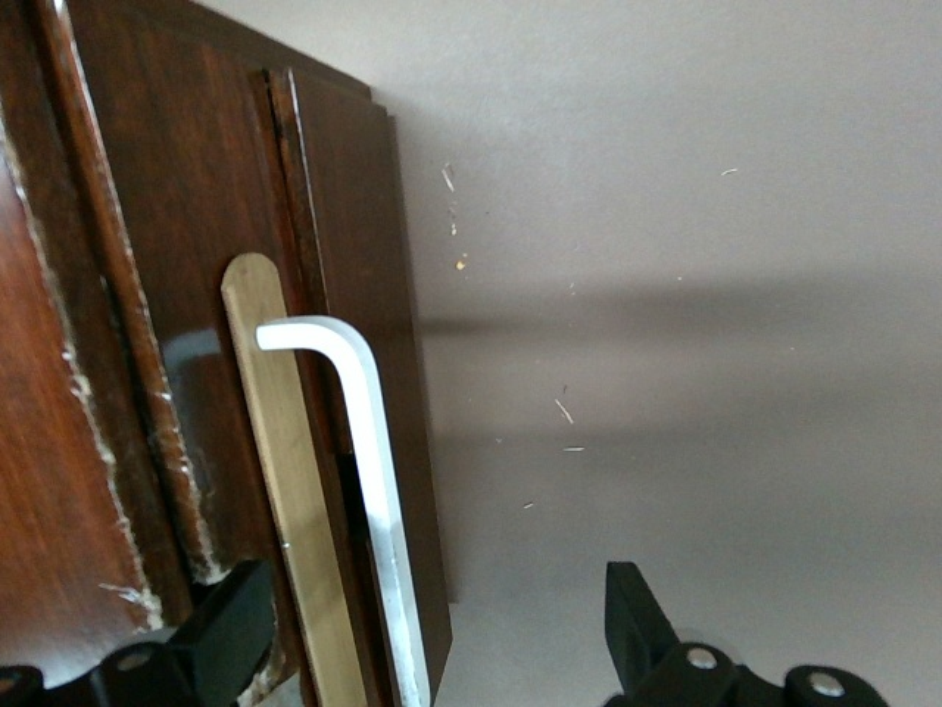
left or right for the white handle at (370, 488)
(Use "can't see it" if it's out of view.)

left

